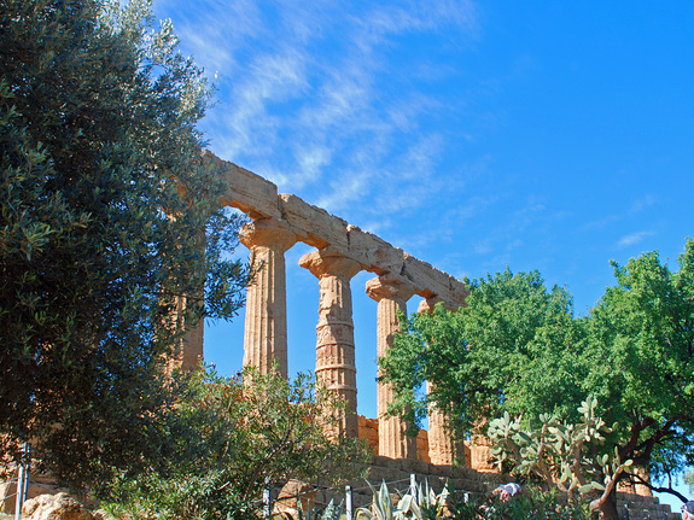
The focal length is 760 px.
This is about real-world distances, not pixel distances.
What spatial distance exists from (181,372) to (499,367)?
525 inches

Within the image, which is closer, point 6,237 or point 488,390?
point 6,237

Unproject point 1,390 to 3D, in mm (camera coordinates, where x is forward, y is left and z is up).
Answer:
(6166, 2766, -1047)

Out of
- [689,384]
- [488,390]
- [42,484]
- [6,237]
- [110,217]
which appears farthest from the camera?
[488,390]

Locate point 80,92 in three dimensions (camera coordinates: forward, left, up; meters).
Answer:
(6.96, 2.40, 1.51)

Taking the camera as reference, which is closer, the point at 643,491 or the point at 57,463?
the point at 57,463

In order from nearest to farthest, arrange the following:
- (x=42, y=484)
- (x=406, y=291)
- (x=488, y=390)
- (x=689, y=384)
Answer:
(x=42, y=484) → (x=689, y=384) → (x=488, y=390) → (x=406, y=291)

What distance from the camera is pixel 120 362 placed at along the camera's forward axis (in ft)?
21.6

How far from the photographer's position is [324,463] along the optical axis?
35.8 feet

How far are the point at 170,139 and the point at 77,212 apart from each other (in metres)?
1.82

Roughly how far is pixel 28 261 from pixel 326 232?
669 inches

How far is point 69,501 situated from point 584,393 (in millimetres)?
11899

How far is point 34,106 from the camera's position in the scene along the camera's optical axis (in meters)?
6.70

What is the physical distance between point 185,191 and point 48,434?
2861 millimetres

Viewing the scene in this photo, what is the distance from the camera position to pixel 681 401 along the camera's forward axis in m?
18.1

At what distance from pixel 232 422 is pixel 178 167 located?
342cm

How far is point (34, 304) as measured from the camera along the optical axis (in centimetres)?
580

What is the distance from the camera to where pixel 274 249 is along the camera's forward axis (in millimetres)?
20782

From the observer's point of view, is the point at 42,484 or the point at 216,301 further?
the point at 42,484

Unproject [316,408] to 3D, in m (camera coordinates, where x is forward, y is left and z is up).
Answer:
(10.75, 0.43, -2.11)

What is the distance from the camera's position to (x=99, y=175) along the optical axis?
6.68m

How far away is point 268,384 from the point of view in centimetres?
1047

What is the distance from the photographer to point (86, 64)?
702cm
